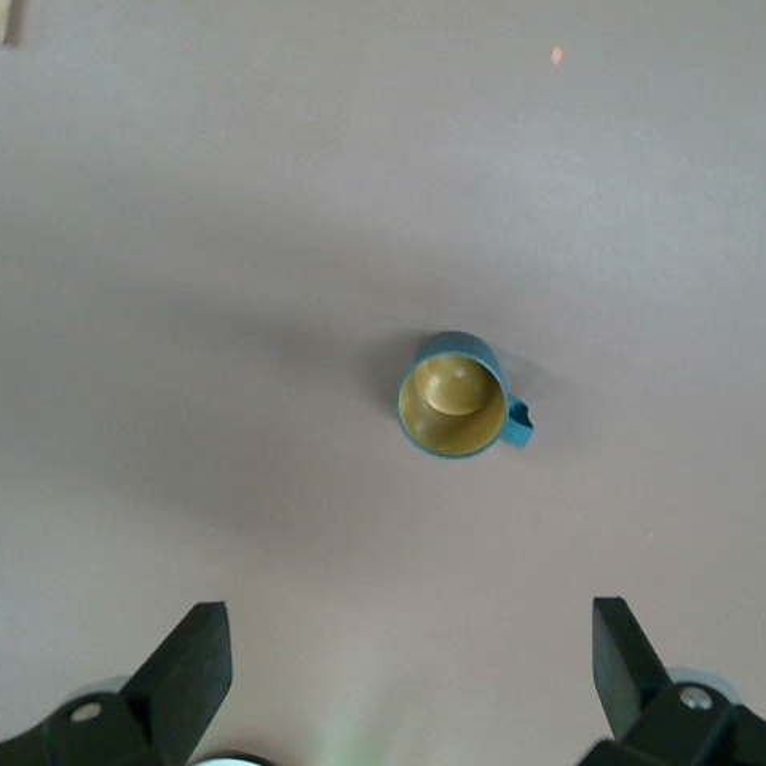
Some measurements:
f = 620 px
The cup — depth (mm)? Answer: 534
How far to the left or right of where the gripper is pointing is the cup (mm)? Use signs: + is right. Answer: +18
